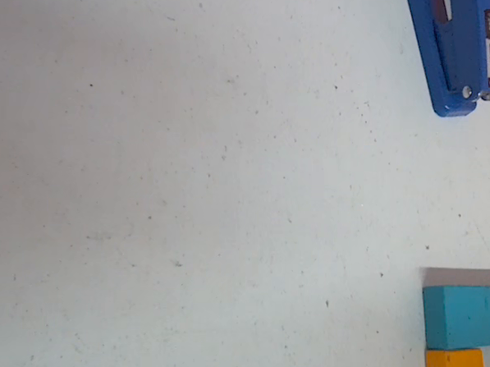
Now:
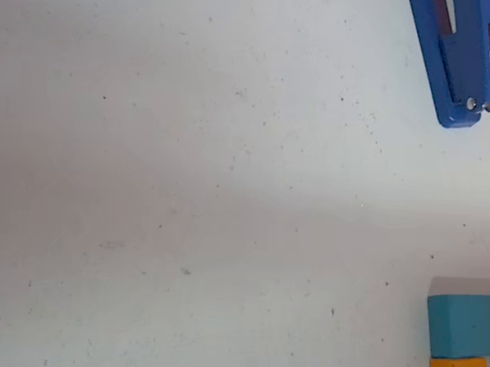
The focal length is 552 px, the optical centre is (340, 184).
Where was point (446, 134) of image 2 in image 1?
[441, 122]
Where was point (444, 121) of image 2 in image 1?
[439, 109]
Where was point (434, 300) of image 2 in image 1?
[429, 292]
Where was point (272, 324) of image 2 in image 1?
[266, 317]
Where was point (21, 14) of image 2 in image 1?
out of view
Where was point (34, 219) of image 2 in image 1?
[18, 211]
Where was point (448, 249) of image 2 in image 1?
[443, 239]
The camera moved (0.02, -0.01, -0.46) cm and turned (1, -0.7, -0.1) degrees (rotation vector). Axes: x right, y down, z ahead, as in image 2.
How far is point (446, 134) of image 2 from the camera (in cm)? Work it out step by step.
In image 1: (441, 122)
Lens distortion: small
Corrected for the turn = (441, 122) rotated by (-1, 0.7, 0.1) degrees = (448, 132)
Parallax in x = 448 - 446 = 2 px, too small to triangulate
Depth ≈ 32.2 cm
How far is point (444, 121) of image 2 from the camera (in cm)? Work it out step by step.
In image 1: (439, 109)
Lens distortion: small, but non-square pixels can throw off triangulation
Depth ≈ 31.8 cm
